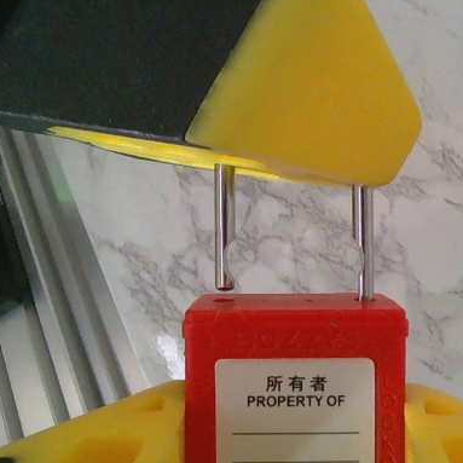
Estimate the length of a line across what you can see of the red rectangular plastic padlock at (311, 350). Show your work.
Physical size ≈ 3.7 cm
Edges: (186, 350), (405, 350)
Apparent size = 405 − 186 = 219 px
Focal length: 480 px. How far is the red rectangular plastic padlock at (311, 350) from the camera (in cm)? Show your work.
Depth = focal length × physical size ÷ apparent size = 480 × 3.7 ÷ 219 = 8.1 cm
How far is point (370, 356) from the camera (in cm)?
7.9
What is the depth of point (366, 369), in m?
0.079
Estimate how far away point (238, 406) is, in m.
0.079
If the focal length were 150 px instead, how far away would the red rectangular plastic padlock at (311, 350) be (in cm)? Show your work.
Depth = focal length × physical size ÷ apparent size = 150 × 3.7 ÷ 219 = 2.5 cm
